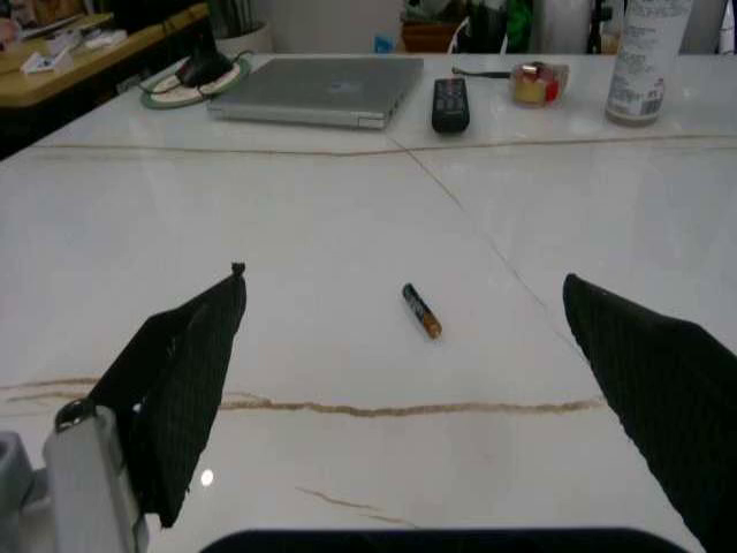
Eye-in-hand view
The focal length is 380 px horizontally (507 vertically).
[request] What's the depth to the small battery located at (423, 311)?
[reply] approximately 11.0 in
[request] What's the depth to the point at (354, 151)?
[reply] approximately 18.5 in
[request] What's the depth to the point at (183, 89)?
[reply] approximately 28.2 in
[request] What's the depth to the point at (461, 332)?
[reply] approximately 10.9 in
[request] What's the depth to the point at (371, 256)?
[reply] approximately 13.6 in
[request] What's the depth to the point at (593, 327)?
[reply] approximately 4.0 in
